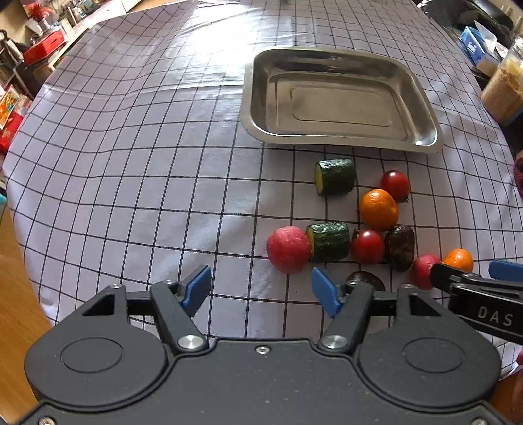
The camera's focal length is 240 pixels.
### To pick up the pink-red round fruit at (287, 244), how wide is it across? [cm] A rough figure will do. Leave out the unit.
4

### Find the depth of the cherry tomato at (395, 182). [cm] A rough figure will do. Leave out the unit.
22

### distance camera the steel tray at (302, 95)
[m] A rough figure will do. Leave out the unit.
0.30

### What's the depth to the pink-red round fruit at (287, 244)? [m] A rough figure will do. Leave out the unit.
0.20

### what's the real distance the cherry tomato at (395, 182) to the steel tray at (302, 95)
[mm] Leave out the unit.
173

